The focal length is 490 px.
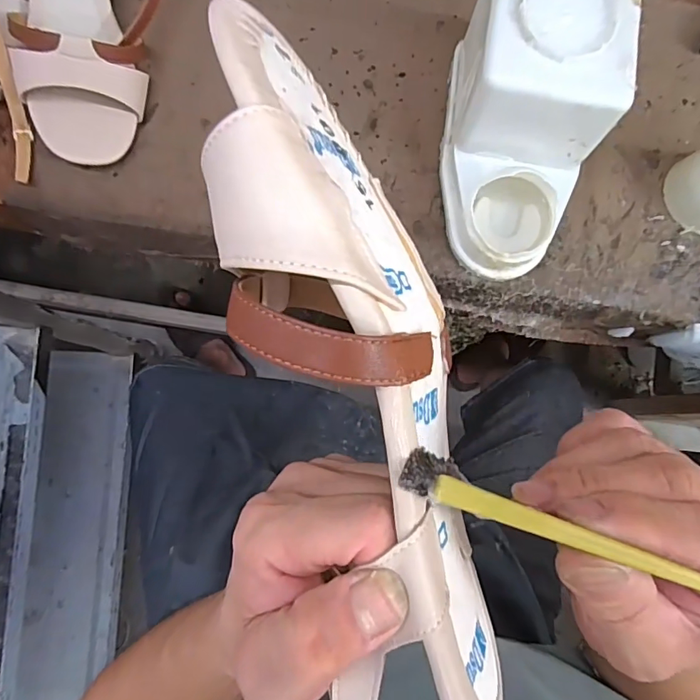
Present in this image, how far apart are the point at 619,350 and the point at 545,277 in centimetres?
81.4

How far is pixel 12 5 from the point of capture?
1.367 ft

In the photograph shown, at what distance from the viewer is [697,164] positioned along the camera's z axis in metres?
0.395

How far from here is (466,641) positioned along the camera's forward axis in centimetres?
15.5

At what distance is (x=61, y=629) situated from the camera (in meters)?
0.857

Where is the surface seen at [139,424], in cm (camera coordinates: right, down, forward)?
(-25.5, 9.2, 61.6)

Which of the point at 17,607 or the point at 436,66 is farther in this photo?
the point at 17,607

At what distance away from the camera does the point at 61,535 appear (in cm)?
87.9

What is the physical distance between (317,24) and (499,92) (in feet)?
0.679

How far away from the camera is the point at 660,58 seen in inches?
17.26

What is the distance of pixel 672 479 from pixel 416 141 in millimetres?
359

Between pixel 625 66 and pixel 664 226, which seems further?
pixel 664 226

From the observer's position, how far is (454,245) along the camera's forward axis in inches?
15.86

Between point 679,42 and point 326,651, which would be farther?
point 679,42

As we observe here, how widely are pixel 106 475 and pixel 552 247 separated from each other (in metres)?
0.828

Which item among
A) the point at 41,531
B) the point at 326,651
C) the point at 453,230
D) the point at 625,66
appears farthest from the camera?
the point at 41,531

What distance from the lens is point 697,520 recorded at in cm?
13.1

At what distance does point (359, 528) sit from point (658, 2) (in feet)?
1.821

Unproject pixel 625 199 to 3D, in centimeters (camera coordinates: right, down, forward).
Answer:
(24.1, -13.0, 41.7)

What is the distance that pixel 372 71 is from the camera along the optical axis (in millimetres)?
433

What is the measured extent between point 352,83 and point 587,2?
190 millimetres

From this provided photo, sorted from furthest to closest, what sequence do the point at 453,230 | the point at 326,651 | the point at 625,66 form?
1. the point at 453,230
2. the point at 625,66
3. the point at 326,651

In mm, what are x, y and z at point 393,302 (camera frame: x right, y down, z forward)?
(12, -13, 131)
